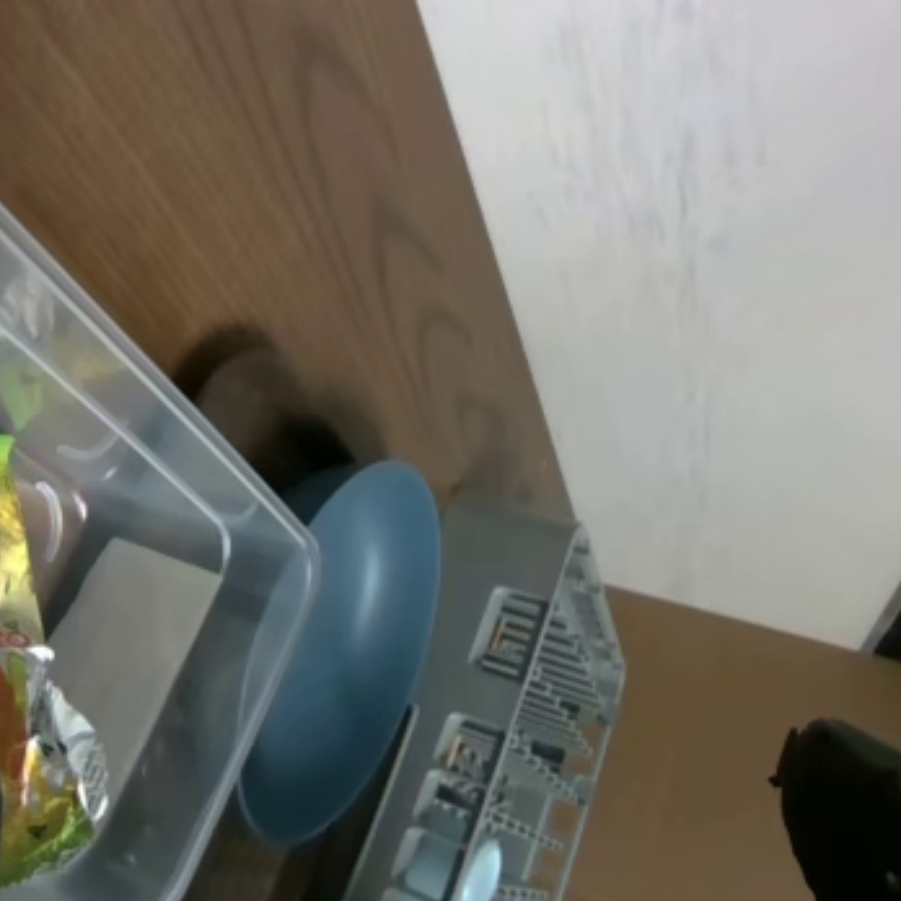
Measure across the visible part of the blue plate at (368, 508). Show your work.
Real size ~ 19.7 cm
Opposite edges: (313, 835), (377, 465)
Apparent size = sqrt((377 - 313)**2 + (835 - 465)**2) = 375 px
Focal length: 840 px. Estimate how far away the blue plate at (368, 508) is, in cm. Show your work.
Depth = focal length * real size / apparent size = 840 * 19.7 / 375 = 44.1 cm
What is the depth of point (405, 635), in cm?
52.5
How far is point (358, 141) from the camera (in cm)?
43.8
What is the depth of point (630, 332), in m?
0.66
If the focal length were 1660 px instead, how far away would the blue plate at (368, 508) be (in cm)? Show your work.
Depth = focal length * real size / apparent size = 1660 * 19.7 / 375 = 87.2 cm
